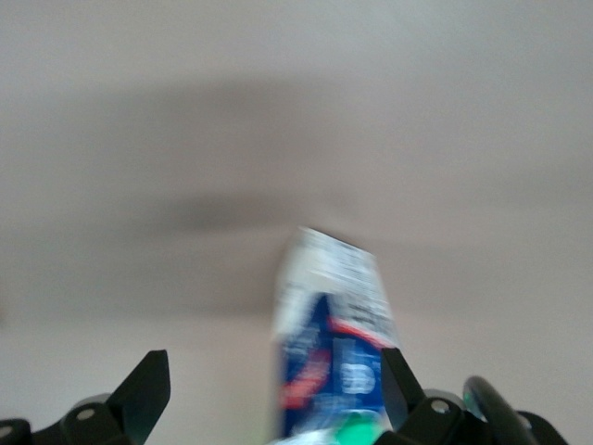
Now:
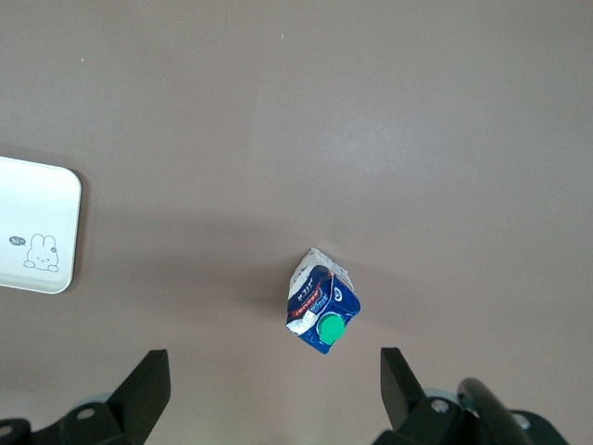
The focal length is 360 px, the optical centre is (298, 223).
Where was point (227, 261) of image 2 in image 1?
[185, 263]
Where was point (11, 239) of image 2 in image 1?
out of view
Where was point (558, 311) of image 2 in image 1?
out of view
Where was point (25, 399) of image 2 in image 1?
out of view
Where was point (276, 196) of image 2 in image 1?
[232, 156]
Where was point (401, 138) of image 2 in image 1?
[441, 8]
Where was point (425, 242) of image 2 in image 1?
[489, 190]
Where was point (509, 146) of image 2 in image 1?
out of view
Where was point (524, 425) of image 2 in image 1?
on the gripper
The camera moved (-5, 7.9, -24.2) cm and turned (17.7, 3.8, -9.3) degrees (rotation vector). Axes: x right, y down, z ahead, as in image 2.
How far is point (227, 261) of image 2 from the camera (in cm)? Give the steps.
Same point in image 1: (185, 263)
Lens distortion: small
With the camera's turn undone = (185, 263) rotated by (-17.7, -3.8, 9.3) degrees = (133, 362)
Shift in y = 362 − 261 = 101 px
Pixels from centre = 362 − 223 = 139 px
Depth = (focal length × move down − pixels from centre × move ahead) / shift = (360 × 7.9 − 139 × (-24.2)) / 101 = (2844 − (-3363.8)) / 101 = 6207.8 / 101 = 61.5 cm
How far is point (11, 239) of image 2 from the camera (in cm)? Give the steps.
Same point in image 1: out of view, so can't triangulate
Depth ≈ 60.5 cm
